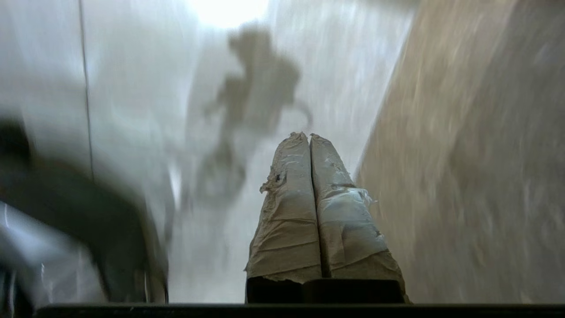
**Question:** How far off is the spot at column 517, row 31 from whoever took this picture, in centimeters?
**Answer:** It's 33.3 centimeters away.

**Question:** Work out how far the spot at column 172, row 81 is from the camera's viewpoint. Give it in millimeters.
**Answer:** Somewhere near 548 millimeters.

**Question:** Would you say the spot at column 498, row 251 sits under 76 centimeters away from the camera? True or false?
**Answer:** true

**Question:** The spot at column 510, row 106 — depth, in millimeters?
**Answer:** It's about 333 millimeters away.

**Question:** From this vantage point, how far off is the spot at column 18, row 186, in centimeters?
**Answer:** Its depth is about 39.0 centimeters.

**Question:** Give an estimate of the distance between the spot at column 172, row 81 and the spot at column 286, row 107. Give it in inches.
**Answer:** Around 9.0 inches, point to point.

